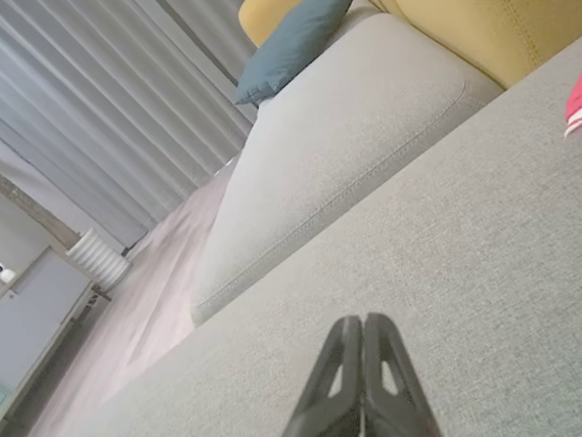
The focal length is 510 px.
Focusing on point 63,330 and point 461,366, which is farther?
point 63,330

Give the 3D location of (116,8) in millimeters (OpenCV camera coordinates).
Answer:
(-1158, -1394, 3768)

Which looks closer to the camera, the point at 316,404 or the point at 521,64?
the point at 316,404

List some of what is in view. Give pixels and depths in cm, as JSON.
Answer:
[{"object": "blue pillow", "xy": [297, 41], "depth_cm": 173.1}, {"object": "seat", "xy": [571, 414], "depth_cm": 16.6}]

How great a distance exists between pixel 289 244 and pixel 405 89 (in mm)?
272

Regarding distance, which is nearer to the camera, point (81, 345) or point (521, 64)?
point (521, 64)

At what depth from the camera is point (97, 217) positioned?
443.5cm

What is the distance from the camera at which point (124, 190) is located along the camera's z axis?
14.205 feet

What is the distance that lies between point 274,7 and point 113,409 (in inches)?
103.34

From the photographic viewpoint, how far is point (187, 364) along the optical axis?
47.2 centimetres

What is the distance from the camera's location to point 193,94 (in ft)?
12.958

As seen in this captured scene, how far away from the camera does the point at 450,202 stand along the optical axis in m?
0.331

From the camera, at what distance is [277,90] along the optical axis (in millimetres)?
1714

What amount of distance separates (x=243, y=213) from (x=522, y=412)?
2.219 ft

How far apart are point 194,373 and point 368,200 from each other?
22.3 centimetres

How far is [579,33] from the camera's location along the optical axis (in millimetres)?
514

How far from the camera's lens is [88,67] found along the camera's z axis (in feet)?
12.958

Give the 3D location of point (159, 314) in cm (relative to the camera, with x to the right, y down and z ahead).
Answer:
(-57.9, 42.9, 227.8)
